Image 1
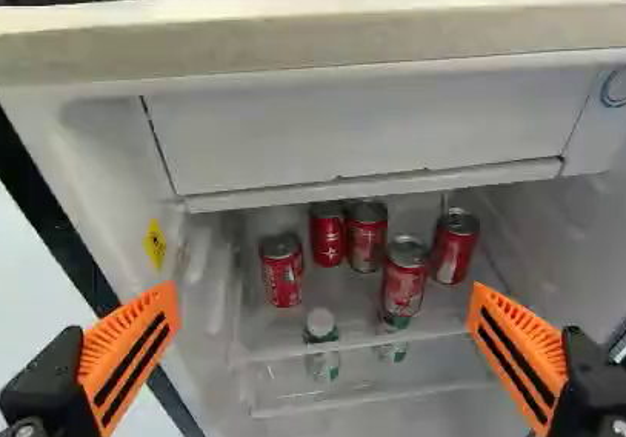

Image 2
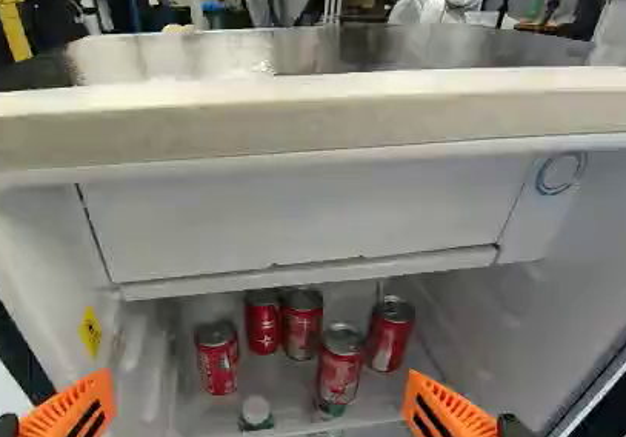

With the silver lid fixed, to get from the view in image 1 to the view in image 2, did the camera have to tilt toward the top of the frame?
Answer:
Yes
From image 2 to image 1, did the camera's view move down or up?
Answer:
Down
